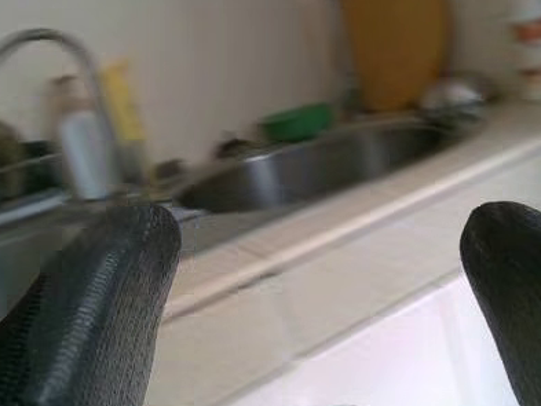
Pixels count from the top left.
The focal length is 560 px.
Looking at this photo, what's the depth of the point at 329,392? Around 447 mm.
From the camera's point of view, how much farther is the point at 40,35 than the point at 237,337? Estimated 313 mm.
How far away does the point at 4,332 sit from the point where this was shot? The camera is 65 mm from the point at 4,332.
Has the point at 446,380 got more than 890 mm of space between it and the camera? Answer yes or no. No.
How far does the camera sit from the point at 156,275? 92 mm, roughly.
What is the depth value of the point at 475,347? It's about 519 mm away.
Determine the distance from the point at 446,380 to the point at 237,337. approx 219 mm
